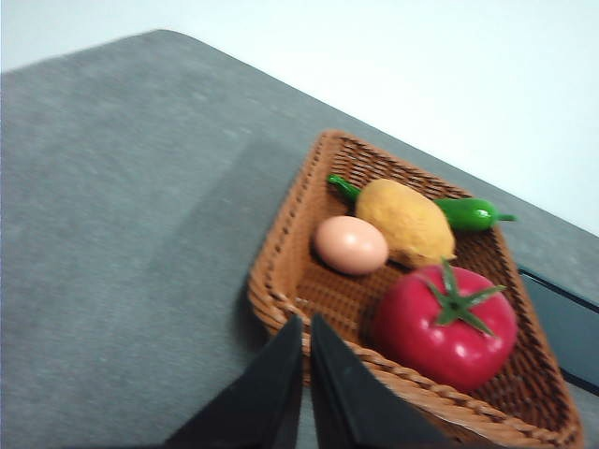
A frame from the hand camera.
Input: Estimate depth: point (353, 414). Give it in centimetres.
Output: Depth: 7.4 centimetres.
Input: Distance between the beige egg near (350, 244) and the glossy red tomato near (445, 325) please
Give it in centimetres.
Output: That's roughly 9.8 centimetres.
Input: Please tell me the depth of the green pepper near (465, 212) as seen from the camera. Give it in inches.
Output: Looks like 15.7 inches.
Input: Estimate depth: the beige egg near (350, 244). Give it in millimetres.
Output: Roughly 311 millimetres.
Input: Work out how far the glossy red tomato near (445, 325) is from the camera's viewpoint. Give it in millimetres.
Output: It's 234 millimetres away.
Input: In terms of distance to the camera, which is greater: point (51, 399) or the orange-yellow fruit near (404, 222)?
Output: That's the orange-yellow fruit near (404, 222).
